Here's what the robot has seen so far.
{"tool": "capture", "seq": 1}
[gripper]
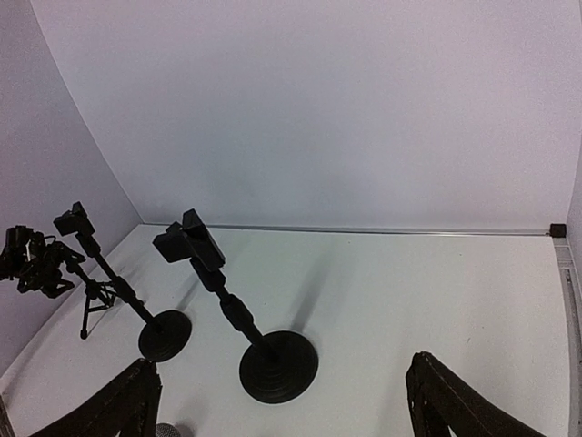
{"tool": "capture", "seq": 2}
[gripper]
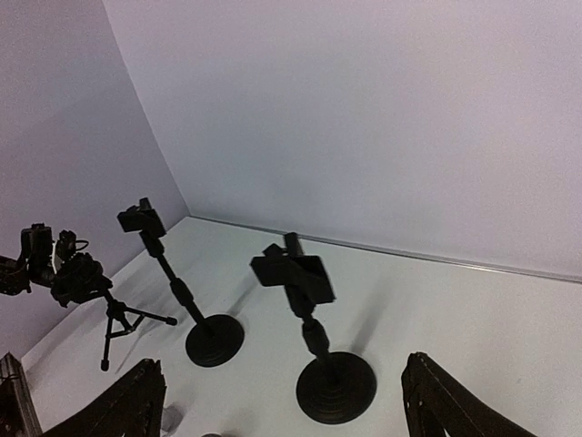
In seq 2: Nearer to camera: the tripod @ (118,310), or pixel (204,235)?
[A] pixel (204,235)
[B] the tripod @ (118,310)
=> B
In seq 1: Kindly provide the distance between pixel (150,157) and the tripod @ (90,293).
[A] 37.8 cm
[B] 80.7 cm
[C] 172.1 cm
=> A
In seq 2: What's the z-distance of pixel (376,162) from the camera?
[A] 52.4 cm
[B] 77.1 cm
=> A
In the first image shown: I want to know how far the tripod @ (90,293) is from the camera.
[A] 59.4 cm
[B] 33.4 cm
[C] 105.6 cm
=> A
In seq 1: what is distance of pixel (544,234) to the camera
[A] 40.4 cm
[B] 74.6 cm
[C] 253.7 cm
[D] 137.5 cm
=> A
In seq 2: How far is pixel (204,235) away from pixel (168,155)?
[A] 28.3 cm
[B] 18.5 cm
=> A
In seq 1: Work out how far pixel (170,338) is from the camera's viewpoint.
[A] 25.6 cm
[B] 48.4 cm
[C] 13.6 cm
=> B
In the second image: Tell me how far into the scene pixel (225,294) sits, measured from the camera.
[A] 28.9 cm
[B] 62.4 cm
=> B
